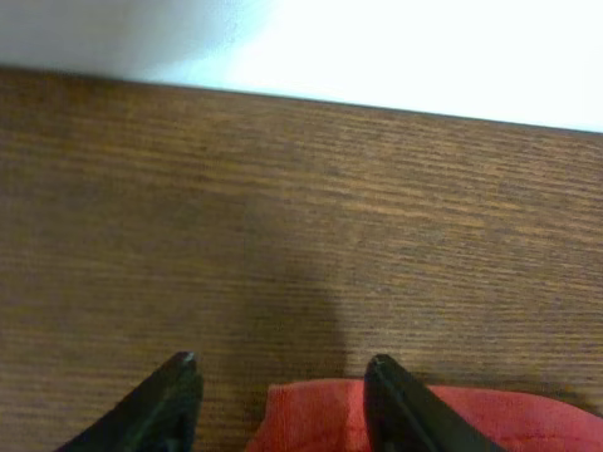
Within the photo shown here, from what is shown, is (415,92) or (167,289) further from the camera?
(415,92)

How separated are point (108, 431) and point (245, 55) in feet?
0.350

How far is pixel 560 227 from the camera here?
0.429 feet

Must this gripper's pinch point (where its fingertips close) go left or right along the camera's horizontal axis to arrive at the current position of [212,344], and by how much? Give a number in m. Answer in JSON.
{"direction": "left", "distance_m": 0.019}

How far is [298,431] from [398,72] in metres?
0.108

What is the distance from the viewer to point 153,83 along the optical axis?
5.05 inches

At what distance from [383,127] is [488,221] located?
1.72 inches

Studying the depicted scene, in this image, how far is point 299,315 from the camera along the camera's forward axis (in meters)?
0.114

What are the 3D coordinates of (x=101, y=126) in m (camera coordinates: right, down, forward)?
(-0.062, -0.031, 0.122)

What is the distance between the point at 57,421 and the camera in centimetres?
10.0

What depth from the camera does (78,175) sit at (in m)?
0.117

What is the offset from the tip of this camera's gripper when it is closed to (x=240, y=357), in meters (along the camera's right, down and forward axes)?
(-0.011, 0.001, 0.015)

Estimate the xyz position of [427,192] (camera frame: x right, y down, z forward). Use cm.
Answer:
(3.9, -1.0, 12.9)

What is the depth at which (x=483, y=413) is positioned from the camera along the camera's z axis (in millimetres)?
106

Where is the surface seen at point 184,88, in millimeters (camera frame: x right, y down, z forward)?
(-38, -44, 129)

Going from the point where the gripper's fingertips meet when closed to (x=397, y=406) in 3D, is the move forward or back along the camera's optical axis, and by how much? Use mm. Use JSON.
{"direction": "back", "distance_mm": 22}

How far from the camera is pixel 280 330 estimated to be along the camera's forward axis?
11.3 cm

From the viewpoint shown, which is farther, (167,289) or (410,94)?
(410,94)

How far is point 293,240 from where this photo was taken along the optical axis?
0.392 ft

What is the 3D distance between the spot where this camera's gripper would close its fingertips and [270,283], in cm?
2.8

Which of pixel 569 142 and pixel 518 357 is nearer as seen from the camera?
pixel 518 357

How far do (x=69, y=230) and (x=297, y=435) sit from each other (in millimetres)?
83

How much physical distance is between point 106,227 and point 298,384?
2.72 inches

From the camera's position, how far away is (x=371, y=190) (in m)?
0.127
